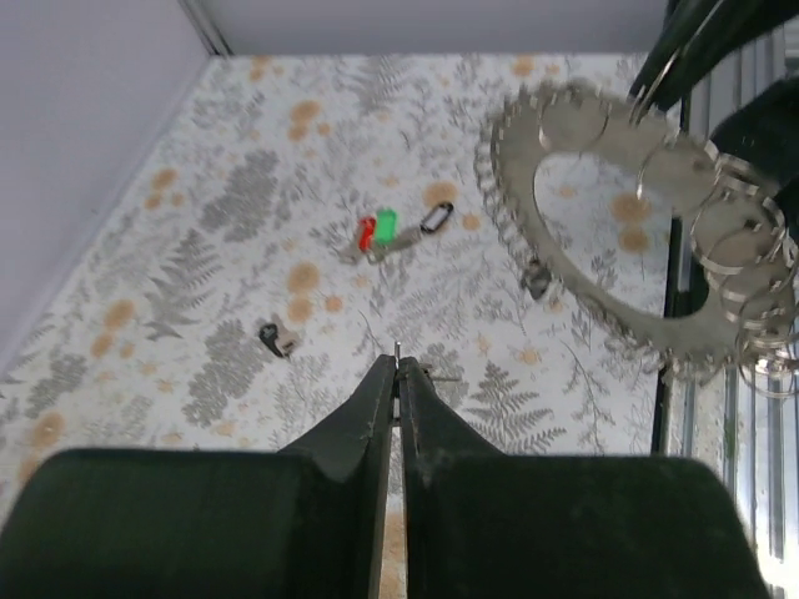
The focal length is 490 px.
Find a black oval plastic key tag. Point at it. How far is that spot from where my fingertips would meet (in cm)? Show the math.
Where the fingertips would meet: at (390, 367), depth ~ 14.9 cm
Black oval plastic key tag: at (437, 217), depth ~ 53.9 cm
Ahead = object depth - fingertip depth = 53.9 - 14.9 = 39.0 cm
Right of the fingertips ~ 4.3 cm
Down from the fingertips ~ -11.7 cm
Distance = sqrt(ahead**2 + right**2 + down**2) = sqrt(39.0**2 + 4.3**2 + (-11.7)**2) = 40.9 cm
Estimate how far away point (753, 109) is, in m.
0.35
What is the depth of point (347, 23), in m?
0.72
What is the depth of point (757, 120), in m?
0.34
